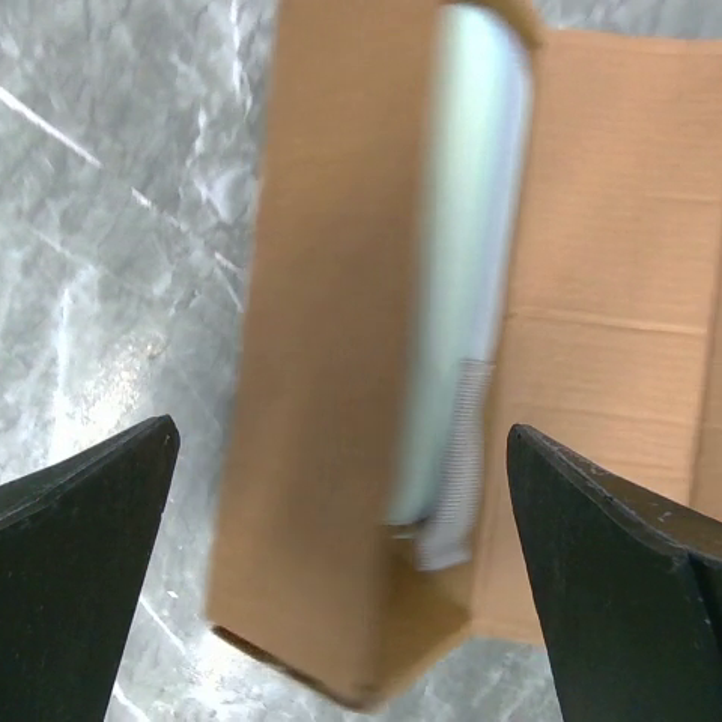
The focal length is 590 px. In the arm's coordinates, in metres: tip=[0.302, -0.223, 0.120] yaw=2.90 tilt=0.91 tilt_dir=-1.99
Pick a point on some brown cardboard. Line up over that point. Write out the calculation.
Brown cardboard: at (673, 345)
Spot straight below the gripper: (325, 426)
Gap right in the picture: about 0.125 m
Gap up in the picture: about 0.027 m
Picture right, in the arm's axes = (cos(yaw), sin(yaw)) = (cos(2.90), sin(2.90)) = (-0.971, 0.239)
Picture up, in the arm's axes = (-sin(yaw), cos(yaw)) = (-0.239, -0.971)
Move = gap right * picture right + gap up * picture up = 0.125 * (-0.971, 0.239) + 0.027 * (-0.239, -0.971) = (-0.128, 0.004) m
Target = tip + move = (0.302, -0.223) + (-0.128, 0.004) = (0.174, -0.219) m
Length of the move = sqrt((-0.128)^2 + 0.004^2) = 0.128 m
Lined up already (within 0.02 m)? 0.128 >= 0.02, so no
